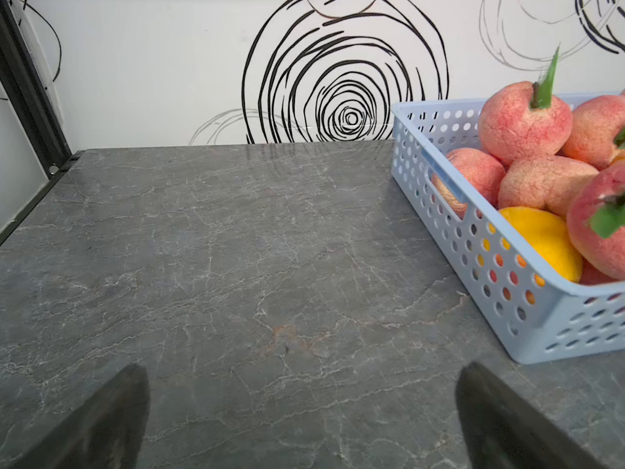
Query: How far must I translate sideways so my jaws align with the basket at [596, 316] (cm)? Tell me briefly.
Result: Should be 17.6 cm to the right.
Query: From the fingertips, how far forward (along the gripper axis) is the basket at [596, 316] (cm)? Tell me briefly.
Result: I'd say 8.1 cm.
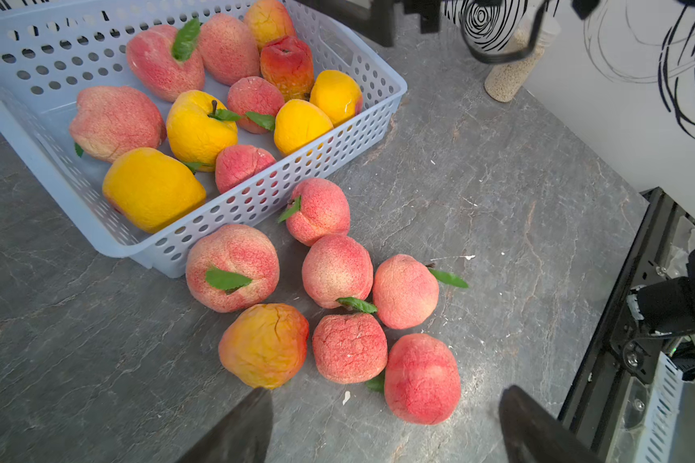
Query: How far must I translate sideways so my jaws align with the light blue perforated basket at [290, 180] (cm)? Tell me briefly.
Result: Should be 10.2 cm to the left.
Query: From the fingertips, how far forward (along the gripper axis) is the orange-yellow peach (cm)? Tell me briefly.
Result: I'd say 9.2 cm.
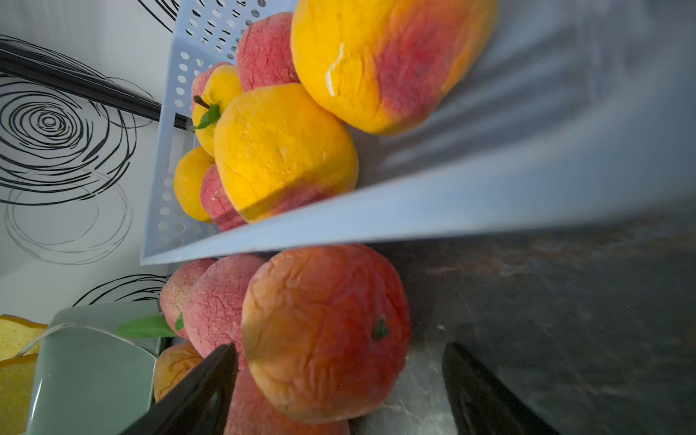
Query: How far must I translate sideways so my jaws align with the orange peach at [323, 320] (cm)? Tell me briefly.
Result: Should be 0.6 cm to the left.
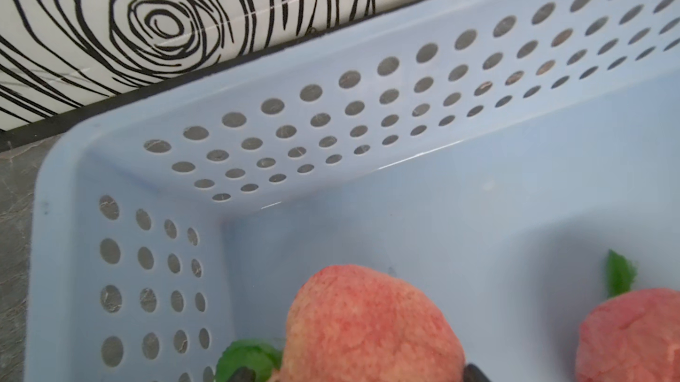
Query: How far must I translate sideways so my jaws align with the pink peach at [364, 317] (cm)? Tell me briefly.
Result: Should be 0.3 cm to the right.
